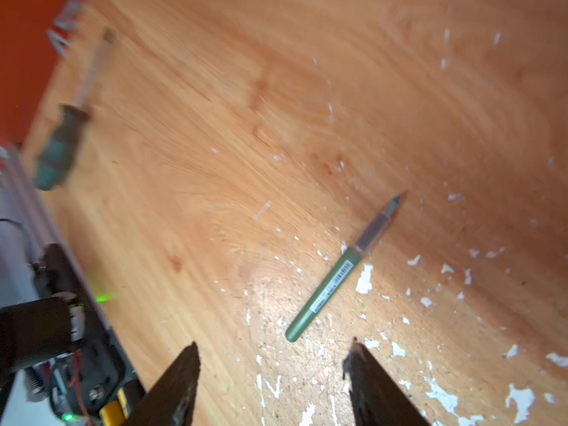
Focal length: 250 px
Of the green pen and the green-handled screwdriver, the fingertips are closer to the green pen.
